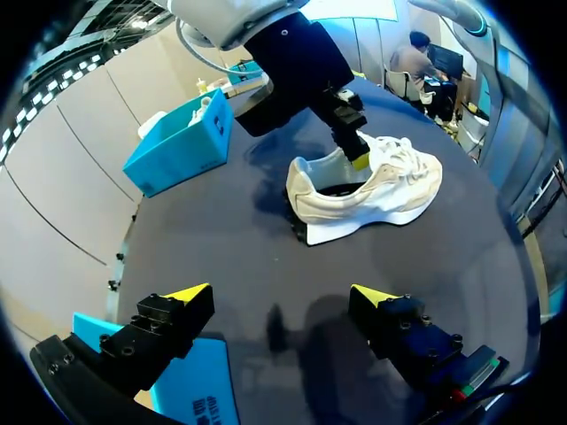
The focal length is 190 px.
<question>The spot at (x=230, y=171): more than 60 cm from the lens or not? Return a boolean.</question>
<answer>false</answer>
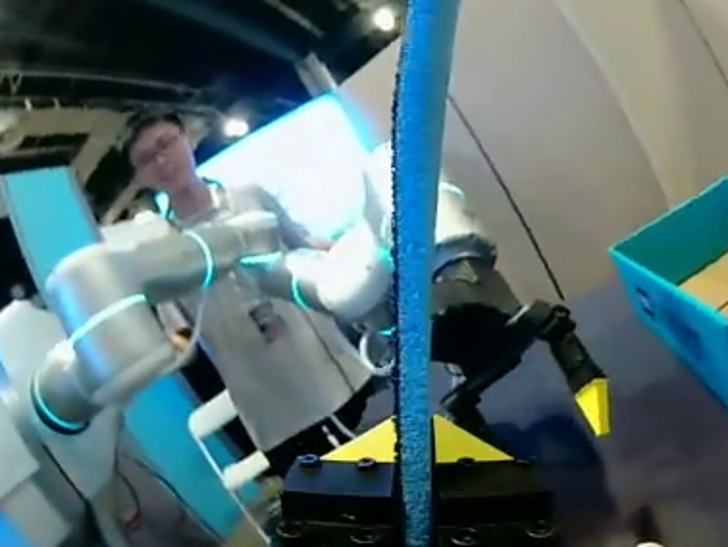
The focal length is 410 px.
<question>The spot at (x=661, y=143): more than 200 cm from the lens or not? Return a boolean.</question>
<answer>false</answer>
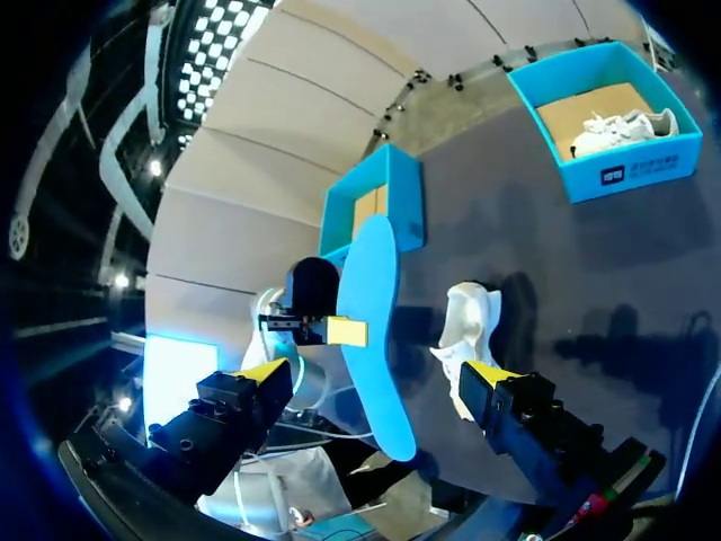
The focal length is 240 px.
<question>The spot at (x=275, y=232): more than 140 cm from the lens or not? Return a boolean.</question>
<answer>true</answer>
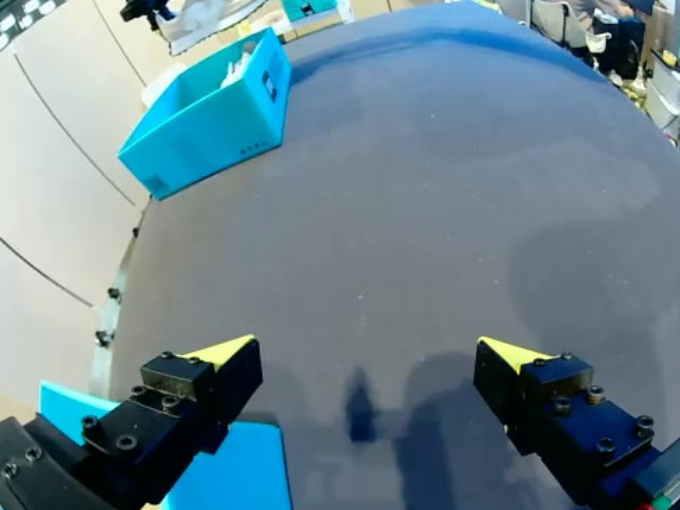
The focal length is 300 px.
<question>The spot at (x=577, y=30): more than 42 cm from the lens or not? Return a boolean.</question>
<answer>true</answer>
